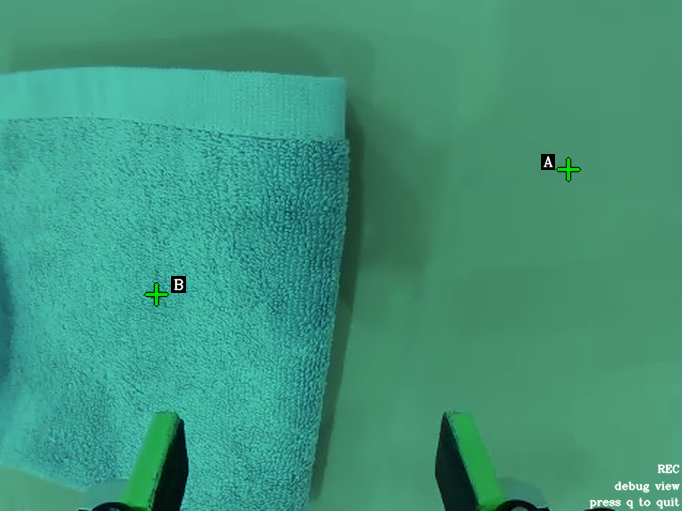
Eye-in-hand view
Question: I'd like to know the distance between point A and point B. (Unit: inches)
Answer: 5.9 inches

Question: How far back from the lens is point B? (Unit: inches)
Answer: 7.4 inches

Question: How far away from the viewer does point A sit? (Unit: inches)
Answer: 6.4 inches

